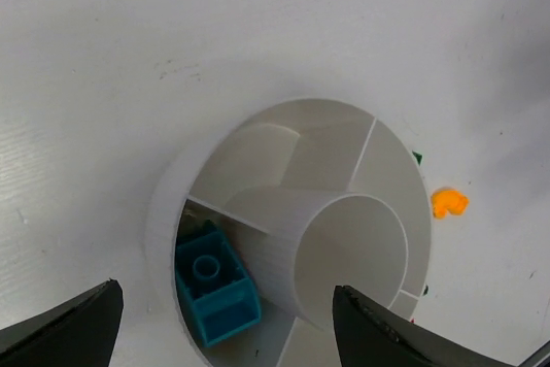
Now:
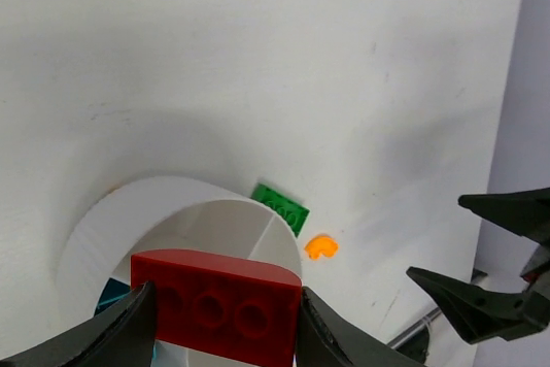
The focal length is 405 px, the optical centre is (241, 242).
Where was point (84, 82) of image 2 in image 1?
[149, 40]
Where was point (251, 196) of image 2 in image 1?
hidden
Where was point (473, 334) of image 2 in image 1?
moved
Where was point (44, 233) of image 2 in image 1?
[131, 204]
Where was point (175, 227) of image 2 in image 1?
[266, 181]
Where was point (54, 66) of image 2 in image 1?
[117, 28]
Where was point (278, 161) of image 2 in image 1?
[372, 103]
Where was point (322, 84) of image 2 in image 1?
[407, 8]
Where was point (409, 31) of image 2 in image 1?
out of view
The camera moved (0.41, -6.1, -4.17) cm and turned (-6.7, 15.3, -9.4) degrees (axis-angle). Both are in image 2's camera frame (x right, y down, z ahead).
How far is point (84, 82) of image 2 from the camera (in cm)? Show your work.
Same point in image 1: (149, 40)
Lens distortion: small
Without the rotation = (149, 40) rotated by (6.7, -15.3, 9.4) degrees = (60, -72)
Disparity in y = -72 − 82 = -154 px
Pixels from centre = -72 − 242 = -314 px
Depth = (focal length × move down − pixels from centre × move ahead) / disparity = (405 × (-6.1) − (-314) × (-4.17)) / (-154) = (-2470.5 − 1309.38) / (-154) = -3779.88 / (-154) = 24.5 cm
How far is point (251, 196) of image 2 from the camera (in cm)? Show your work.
Same point in image 1: hidden, so can't triangulate
Estimated depth ≈ 35.0 cm
